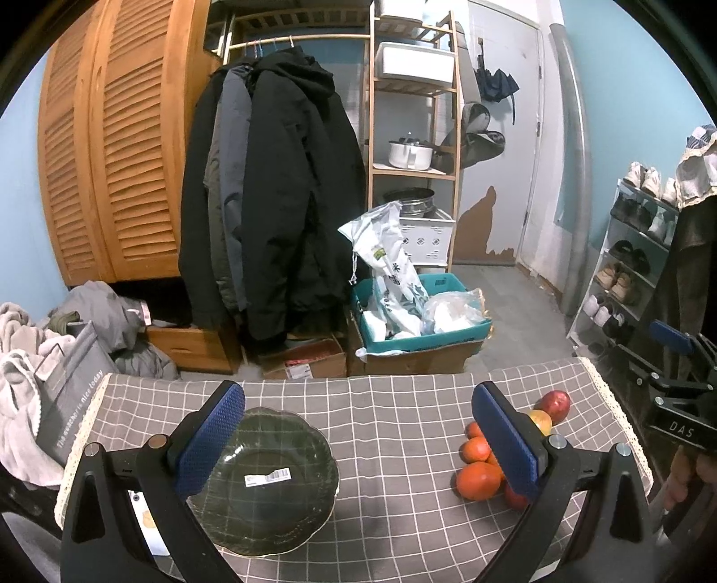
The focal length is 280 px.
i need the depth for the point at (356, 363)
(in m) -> 0.773 m.
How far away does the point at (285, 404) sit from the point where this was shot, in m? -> 0.450 m.
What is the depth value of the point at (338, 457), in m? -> 0.367 m.
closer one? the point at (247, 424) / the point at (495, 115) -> The point at (247, 424).
